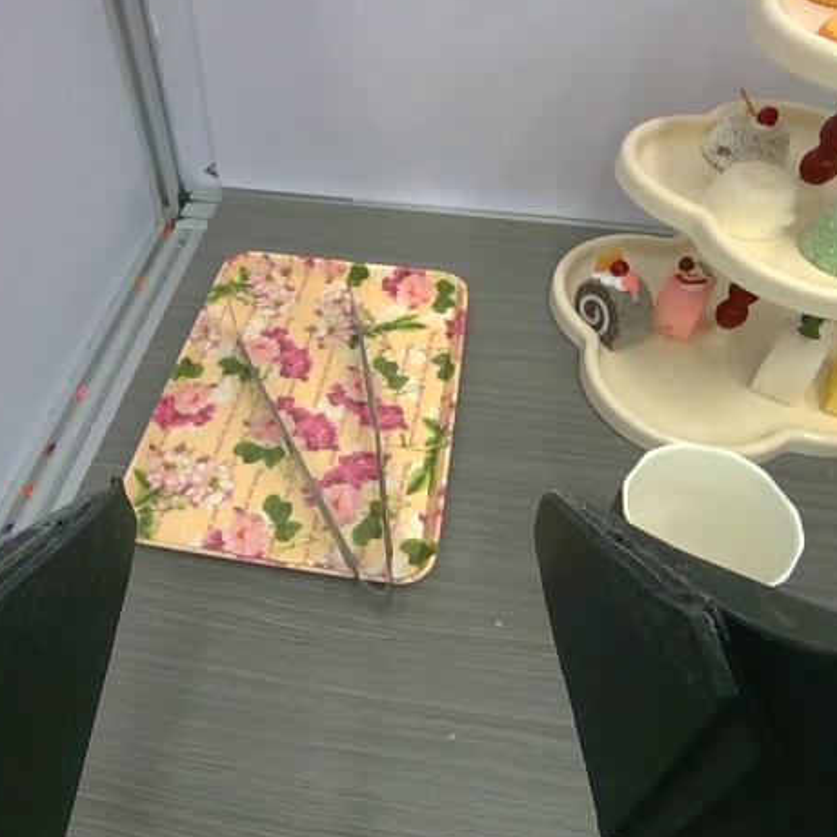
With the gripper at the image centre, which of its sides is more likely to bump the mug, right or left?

right

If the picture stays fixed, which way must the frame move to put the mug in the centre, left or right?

right

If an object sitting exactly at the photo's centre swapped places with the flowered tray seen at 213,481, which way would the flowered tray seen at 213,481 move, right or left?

right

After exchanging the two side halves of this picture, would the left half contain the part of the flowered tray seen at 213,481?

no

